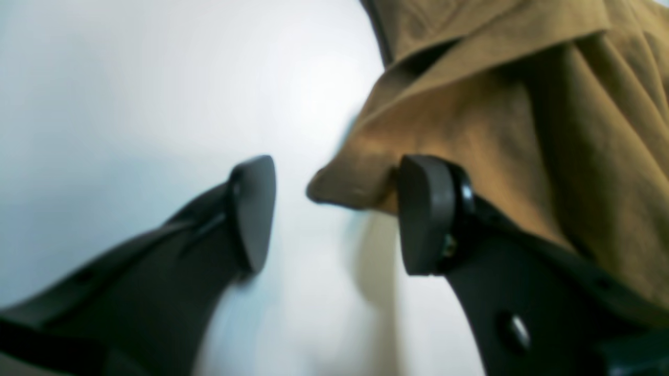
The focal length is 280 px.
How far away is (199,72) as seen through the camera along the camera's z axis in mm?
114

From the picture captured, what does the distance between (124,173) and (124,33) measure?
0.181 feet

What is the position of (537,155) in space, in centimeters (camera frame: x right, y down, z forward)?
(11.1, -2.0, 15.9)

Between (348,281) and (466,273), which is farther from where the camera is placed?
(348,281)

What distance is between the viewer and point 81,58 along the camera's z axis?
10.6cm

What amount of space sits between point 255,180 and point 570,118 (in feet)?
0.54

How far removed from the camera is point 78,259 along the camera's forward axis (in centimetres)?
10.2

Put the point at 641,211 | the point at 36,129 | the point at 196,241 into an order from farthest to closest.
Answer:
the point at 641,211, the point at 36,129, the point at 196,241

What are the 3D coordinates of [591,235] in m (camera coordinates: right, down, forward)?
(0.136, 0.024, 0.152)

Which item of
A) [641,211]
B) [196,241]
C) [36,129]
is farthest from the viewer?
[641,211]

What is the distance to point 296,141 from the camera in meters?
0.12

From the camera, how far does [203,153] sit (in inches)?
4.46

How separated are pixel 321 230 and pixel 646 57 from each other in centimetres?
22.1

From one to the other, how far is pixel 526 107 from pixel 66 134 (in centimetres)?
21.5

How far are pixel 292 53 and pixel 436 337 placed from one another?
143 mm

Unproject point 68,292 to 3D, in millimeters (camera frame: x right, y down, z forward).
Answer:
(-48, 18, 49)

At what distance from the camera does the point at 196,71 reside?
114mm

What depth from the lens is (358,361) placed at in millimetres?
120

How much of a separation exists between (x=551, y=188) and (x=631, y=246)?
0.155 feet

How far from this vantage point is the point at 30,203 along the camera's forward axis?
100mm

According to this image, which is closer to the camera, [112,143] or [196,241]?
[196,241]

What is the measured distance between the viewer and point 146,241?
2.43 inches

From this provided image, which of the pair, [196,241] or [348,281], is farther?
[348,281]
